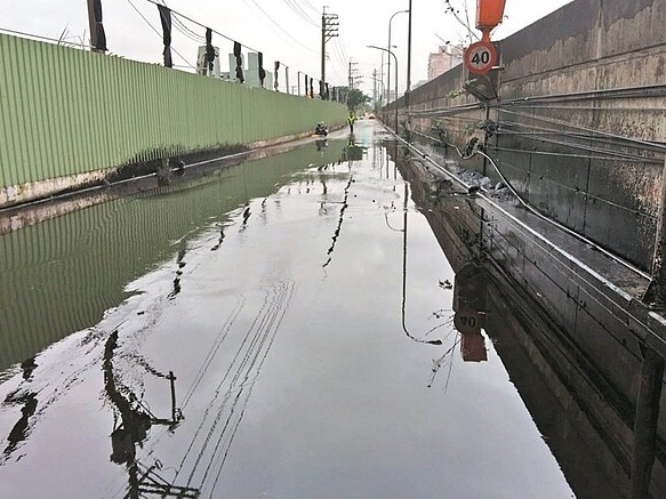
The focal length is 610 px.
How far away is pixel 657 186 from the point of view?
5.27 metres

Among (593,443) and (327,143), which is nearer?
(593,443)

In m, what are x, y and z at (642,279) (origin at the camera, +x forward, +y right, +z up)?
(5.10, 2.59, -0.25)

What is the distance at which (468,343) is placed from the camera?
14.3 feet

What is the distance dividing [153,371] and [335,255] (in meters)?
3.37

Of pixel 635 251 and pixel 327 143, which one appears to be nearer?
pixel 635 251

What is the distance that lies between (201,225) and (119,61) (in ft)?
22.5

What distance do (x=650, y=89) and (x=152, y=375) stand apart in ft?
15.8

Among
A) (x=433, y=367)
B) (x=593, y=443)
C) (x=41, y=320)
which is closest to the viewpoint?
(x=593, y=443)

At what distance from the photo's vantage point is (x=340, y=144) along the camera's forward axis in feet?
102

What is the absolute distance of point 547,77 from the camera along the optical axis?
8653mm

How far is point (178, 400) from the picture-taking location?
11.2ft

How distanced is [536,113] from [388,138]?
28.5 metres

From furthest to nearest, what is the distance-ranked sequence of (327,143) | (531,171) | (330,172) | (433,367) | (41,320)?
1. (327,143)
2. (330,172)
3. (531,171)
4. (41,320)
5. (433,367)

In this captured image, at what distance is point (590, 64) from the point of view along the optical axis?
7.02m

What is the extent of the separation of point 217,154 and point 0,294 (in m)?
16.4

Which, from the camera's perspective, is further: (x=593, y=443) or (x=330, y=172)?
(x=330, y=172)

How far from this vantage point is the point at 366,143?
31.7 m

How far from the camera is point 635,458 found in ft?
9.40

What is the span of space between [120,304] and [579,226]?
5060 mm

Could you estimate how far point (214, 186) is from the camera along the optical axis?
13.5 m

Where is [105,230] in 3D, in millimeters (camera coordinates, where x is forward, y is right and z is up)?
(8249, -3068, 263)

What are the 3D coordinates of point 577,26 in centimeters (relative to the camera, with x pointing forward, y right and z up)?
(753, 302, 276)
